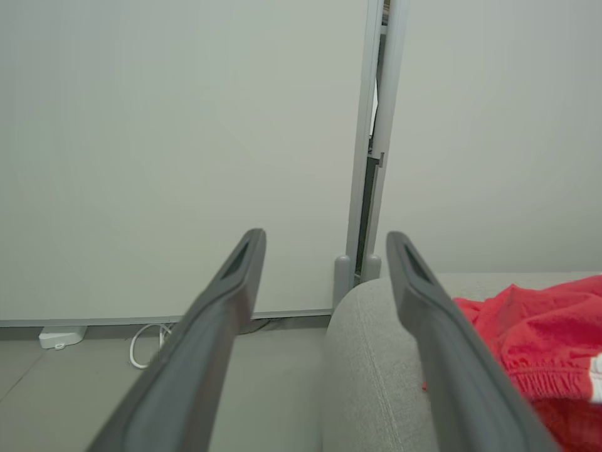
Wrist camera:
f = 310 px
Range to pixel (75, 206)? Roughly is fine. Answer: 68cm.
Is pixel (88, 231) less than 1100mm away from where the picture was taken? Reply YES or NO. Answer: YES.
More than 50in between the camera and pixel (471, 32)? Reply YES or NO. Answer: NO.
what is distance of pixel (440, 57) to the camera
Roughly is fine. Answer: 60cm.
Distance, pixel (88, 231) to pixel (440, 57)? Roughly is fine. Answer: 83cm.
